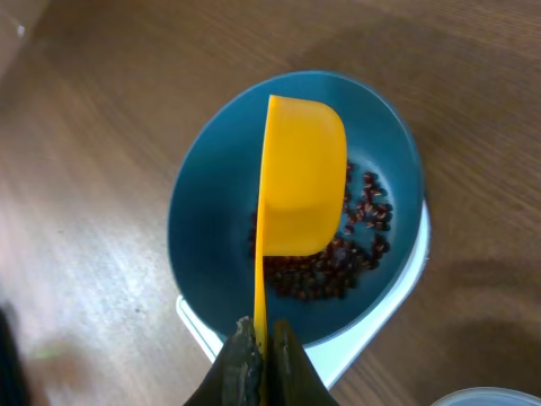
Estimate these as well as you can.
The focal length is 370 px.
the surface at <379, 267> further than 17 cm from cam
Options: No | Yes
Yes

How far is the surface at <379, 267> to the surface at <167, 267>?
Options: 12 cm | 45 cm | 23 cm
23 cm

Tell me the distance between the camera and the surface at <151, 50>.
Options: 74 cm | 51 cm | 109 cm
51 cm

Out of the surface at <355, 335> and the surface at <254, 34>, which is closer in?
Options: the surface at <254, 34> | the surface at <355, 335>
the surface at <355, 335>

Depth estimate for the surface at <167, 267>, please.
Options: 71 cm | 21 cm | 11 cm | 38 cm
38 cm

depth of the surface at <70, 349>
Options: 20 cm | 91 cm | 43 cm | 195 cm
43 cm

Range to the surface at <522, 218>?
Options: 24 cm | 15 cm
24 cm

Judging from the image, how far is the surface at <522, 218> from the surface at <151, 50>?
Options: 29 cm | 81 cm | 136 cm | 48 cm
48 cm

